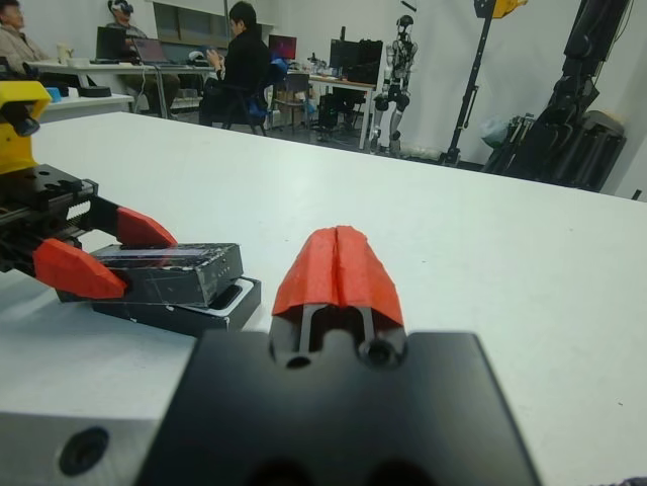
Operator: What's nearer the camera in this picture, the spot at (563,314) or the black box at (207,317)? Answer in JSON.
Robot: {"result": "black box at (207,317)"}
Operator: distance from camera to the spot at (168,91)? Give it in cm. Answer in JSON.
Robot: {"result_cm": 299.7}
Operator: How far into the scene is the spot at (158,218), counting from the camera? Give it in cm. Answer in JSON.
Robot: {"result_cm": 32.7}
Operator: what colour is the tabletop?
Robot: white
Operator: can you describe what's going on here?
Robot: a robot gripper on the left is holding a dark box that rests on another one, while a second gripper with its fingers closed points out over the table. behind the table there are people sitting at desks with laptops, one of them wearing a headset. a humanoid robot stands further back near the wall.
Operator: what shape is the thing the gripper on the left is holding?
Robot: a flat rectangular box
